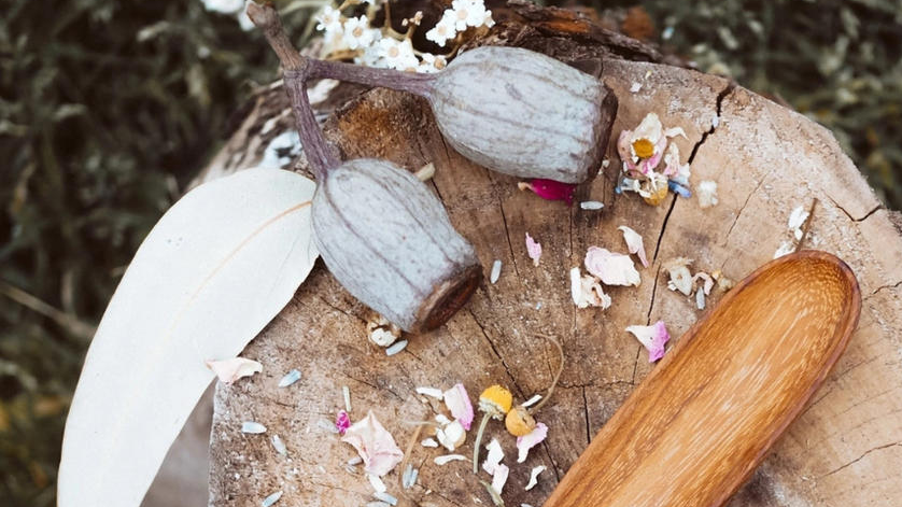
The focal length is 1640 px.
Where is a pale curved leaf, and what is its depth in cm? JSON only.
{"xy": [167, 369], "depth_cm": 45.9}
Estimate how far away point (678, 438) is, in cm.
45.5
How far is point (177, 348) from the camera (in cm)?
45.8
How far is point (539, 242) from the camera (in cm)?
47.4
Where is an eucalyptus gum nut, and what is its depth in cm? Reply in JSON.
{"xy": [524, 113], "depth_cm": 44.2}
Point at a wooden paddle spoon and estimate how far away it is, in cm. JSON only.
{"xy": [631, 504], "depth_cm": 45.1}
